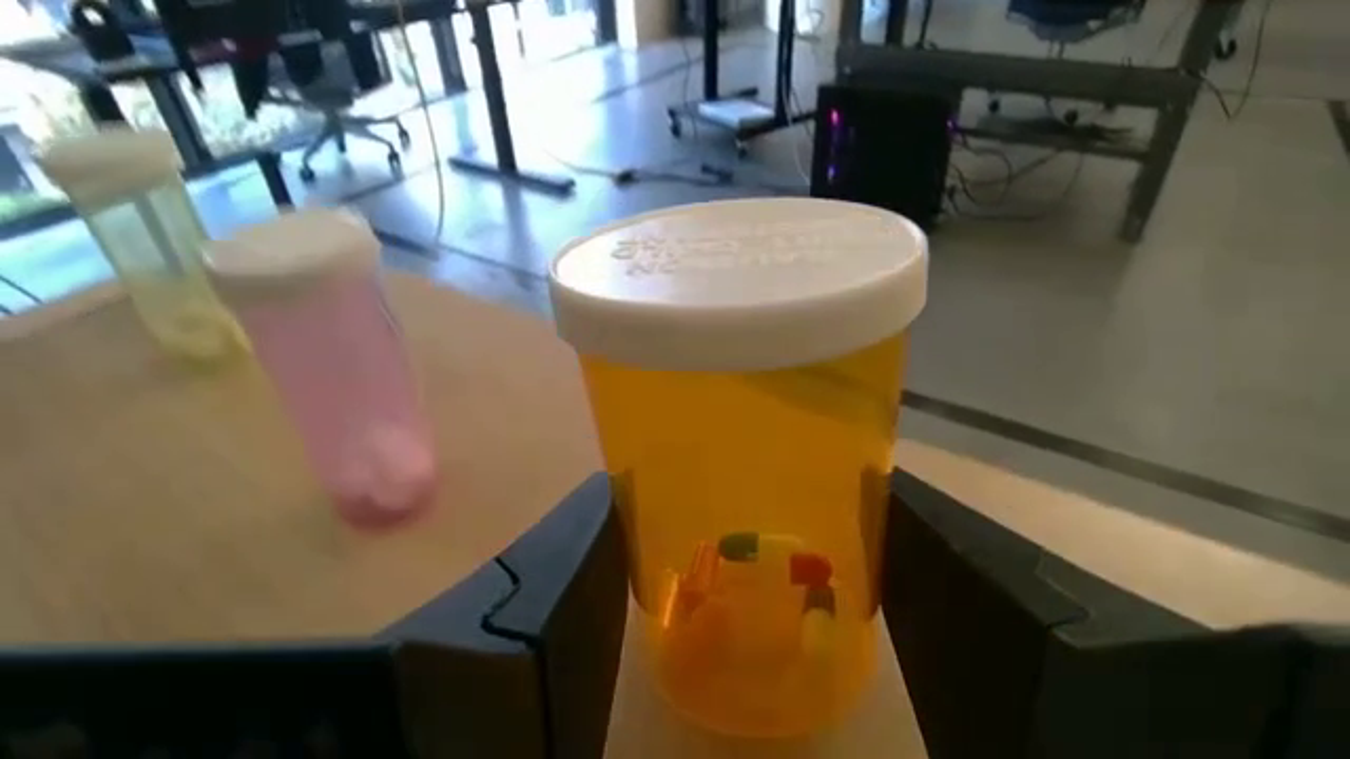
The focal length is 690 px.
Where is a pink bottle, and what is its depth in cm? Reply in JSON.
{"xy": [338, 380], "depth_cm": 12.3}
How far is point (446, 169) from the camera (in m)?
3.147
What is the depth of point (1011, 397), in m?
1.746
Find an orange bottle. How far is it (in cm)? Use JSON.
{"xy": [739, 454], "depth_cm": 7.9}
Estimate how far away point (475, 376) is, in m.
0.190
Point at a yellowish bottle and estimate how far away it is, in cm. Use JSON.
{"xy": [152, 243], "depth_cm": 17.4}
